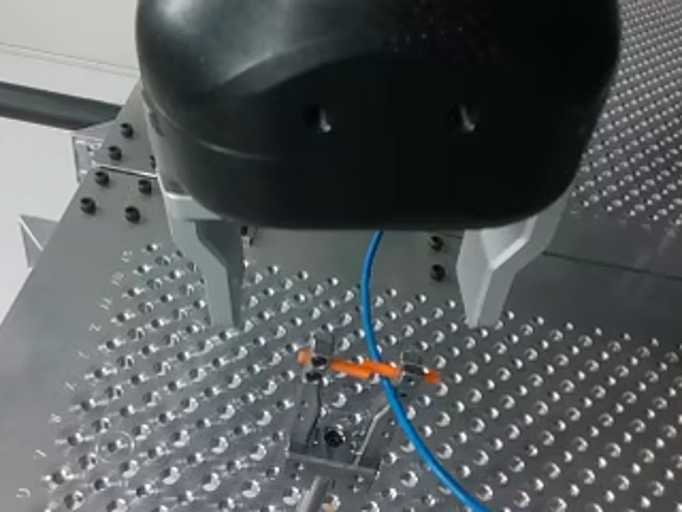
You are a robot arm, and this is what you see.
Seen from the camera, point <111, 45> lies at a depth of 66.9 in.
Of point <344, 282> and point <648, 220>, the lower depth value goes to point <344, 282>.
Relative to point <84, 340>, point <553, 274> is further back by 4.7 in.
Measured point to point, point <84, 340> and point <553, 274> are 12.6 in apart.
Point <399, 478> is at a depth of 13.2 in.
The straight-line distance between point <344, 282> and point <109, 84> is 58.5 in.
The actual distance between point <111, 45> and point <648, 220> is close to 60.2 in.
